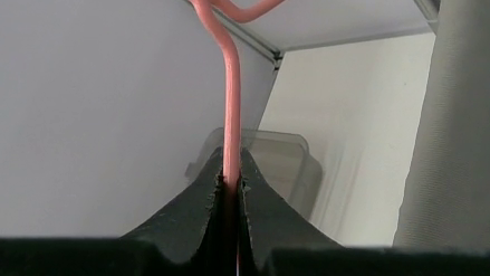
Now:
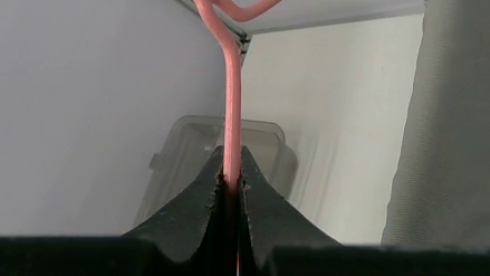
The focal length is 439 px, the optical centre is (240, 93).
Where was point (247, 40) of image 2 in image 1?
[280, 57]
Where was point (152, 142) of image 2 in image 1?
[187, 153]
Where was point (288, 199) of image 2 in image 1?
[313, 208]
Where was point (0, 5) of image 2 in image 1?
[53, 26]
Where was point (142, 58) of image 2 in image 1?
[179, 74]
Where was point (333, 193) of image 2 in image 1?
[355, 203]
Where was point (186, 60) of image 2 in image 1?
[221, 76]
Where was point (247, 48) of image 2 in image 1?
[279, 65]
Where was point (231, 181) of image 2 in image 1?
on the gripper
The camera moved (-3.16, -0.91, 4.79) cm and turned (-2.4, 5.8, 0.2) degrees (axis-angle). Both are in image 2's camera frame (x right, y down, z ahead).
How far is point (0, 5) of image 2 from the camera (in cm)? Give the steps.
In image 1: (53, 26)
Lens distortion: small
With the camera's turn undone = (53, 26) rotated by (2.4, -5.8, -0.2) degrees = (-4, 4)
Parallax in x = -4 - 0 = -4 px, too small to triangulate
Depth by eye ≈ 70.7 cm
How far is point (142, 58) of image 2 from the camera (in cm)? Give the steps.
In image 1: (179, 74)
Lens distortion: small
With the camera's turn undone = (179, 74) rotated by (2.4, -5.8, -0.2) degrees = (133, 55)
Parallax in x = 133 - 142 = -9 px, too small to triangulate
Depth by eye ≈ 88.8 cm
